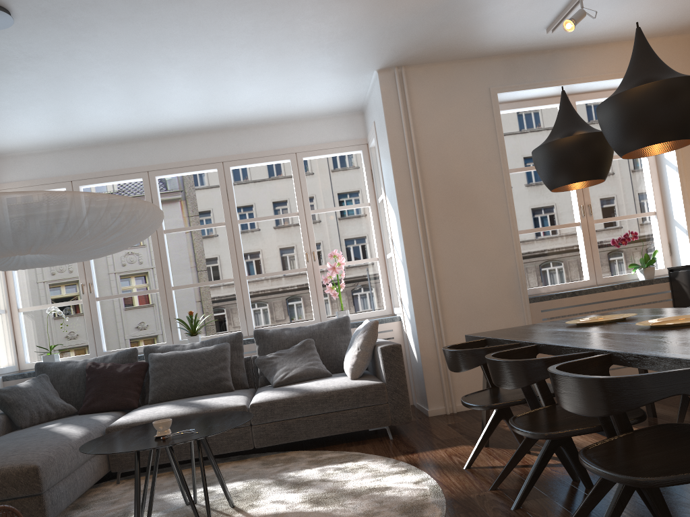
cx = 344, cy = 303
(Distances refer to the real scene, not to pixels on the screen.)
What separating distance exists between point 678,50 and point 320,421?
13.9ft

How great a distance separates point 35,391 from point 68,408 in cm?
27

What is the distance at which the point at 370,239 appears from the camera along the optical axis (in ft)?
192

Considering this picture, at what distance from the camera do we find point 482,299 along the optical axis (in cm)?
478

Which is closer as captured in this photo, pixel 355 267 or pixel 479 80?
pixel 479 80

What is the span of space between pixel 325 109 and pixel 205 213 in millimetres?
57533

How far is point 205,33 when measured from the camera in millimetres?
3748

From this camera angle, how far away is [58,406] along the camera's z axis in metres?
4.51

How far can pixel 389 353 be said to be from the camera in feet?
13.6

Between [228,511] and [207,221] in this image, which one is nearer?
[228,511]

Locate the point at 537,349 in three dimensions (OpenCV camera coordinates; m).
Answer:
(0.83, 0.20, 2.59)

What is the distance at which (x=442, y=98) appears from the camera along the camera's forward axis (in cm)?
479

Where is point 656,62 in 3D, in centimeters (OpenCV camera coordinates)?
(126, -97, 241)

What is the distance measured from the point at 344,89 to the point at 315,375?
2430 mm

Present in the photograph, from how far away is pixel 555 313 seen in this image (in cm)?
482

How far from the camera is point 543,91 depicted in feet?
16.2

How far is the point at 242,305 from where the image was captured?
5555 mm

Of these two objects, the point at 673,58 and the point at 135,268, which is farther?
the point at 135,268

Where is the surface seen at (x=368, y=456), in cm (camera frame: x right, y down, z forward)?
(15, 96, 372)

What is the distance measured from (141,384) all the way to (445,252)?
8.62 ft

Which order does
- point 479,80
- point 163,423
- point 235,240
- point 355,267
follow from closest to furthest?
point 163,423, point 479,80, point 235,240, point 355,267

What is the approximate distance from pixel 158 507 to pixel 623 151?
2.93 m

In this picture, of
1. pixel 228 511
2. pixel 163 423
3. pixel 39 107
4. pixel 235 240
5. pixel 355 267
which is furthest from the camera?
pixel 355 267
